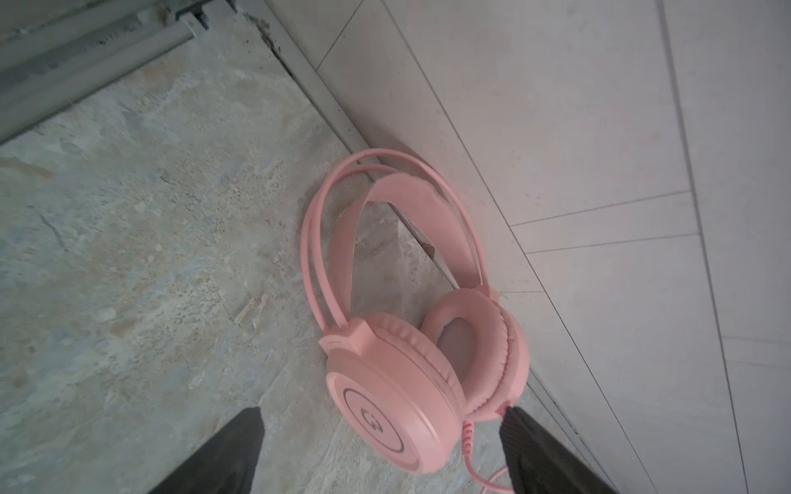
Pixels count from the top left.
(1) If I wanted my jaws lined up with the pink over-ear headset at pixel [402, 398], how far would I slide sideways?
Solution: 1.2 cm right
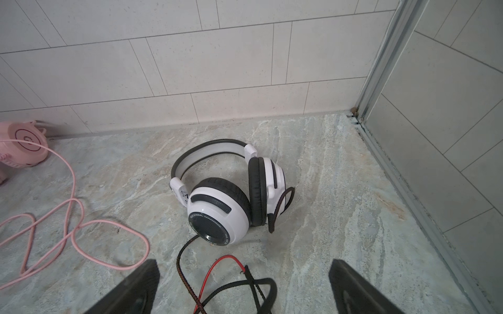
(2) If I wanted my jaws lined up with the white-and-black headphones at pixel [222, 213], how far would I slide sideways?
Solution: 2.3 cm left
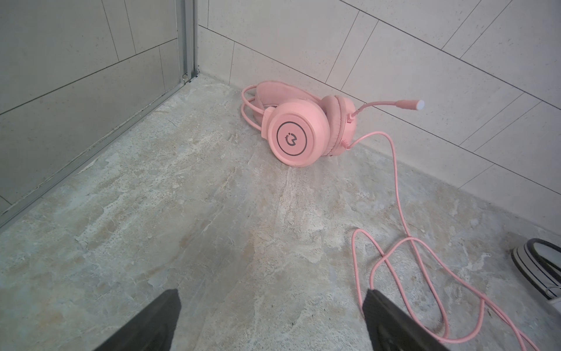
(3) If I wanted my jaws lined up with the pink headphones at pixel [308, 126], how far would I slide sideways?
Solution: 5.8 cm right
